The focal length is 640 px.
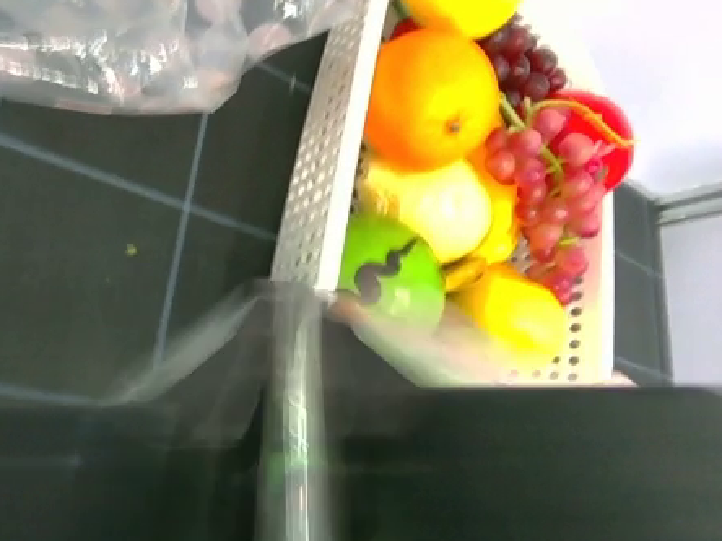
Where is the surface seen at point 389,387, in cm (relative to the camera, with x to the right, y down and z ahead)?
(0.4, 1.6, 8.9)

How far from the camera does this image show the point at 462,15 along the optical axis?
34.5 centimetres

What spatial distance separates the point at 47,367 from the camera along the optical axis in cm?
27.6

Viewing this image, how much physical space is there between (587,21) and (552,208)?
0.188 meters

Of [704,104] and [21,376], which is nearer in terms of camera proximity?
[21,376]

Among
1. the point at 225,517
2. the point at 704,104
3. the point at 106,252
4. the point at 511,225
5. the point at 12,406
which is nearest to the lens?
the point at 225,517

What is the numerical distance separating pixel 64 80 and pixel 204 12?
126 millimetres

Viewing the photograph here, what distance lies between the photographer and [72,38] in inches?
8.23

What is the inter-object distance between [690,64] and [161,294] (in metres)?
0.471

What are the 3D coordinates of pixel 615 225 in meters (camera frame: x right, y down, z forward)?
(0.256, -0.047, 0.663)

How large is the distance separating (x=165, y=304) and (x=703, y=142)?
572 millimetres

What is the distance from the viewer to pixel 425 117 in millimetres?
319

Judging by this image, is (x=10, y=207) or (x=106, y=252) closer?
(x=10, y=207)

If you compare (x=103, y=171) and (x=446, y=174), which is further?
(x=446, y=174)

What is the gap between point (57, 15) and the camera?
0.641 ft

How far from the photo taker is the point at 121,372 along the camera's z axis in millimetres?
299

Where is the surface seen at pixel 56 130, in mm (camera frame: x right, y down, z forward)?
(-148, -68, 295)

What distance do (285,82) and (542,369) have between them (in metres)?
0.257

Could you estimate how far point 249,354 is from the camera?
103 mm

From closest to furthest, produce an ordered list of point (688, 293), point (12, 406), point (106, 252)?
point (12, 406) → point (106, 252) → point (688, 293)

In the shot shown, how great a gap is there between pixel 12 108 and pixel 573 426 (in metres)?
0.314

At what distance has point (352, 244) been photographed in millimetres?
321

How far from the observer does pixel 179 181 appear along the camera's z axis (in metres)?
0.337
